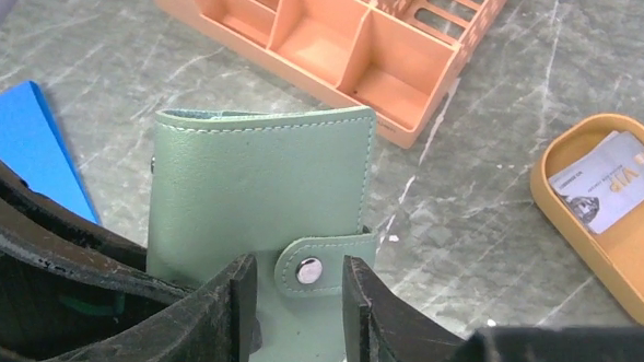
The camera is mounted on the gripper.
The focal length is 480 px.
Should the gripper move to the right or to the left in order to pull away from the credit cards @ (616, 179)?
Left.
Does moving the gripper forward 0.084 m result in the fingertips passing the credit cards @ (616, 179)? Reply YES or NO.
NO.
